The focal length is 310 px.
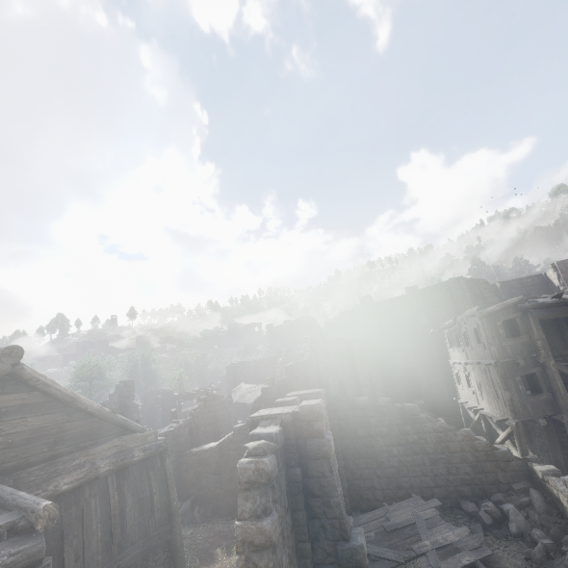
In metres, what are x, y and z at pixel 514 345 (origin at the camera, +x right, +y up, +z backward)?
(12.12, -3.26, -16.44)

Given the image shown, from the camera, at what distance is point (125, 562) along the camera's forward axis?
8512 mm

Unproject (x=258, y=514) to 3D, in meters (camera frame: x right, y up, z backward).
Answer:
(-0.54, -4.84, -6.54)

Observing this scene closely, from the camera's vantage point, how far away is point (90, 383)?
4331cm

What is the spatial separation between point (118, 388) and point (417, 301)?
2852 centimetres

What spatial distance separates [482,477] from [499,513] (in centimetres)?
199

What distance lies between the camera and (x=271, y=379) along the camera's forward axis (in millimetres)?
17145

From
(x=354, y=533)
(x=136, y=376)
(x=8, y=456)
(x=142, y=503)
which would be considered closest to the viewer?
(x=8, y=456)

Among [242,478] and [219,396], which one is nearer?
[242,478]

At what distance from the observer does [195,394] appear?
4203cm

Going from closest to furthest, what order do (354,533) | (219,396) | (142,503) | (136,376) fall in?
(354,533) < (142,503) < (219,396) < (136,376)

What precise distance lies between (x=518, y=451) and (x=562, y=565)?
5.46 m

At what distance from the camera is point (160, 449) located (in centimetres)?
1039

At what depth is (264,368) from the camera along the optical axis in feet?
131

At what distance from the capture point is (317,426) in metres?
8.76

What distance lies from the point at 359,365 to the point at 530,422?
10821 mm

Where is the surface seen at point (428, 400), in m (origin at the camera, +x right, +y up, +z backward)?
(14.29, -11.64, -30.87)

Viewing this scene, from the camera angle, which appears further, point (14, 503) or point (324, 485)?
point (324, 485)

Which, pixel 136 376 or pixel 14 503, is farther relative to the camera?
pixel 136 376

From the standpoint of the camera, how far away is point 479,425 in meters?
21.3

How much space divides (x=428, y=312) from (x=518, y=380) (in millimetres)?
16713

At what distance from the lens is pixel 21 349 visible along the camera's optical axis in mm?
7358

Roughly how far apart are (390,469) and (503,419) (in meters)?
6.25
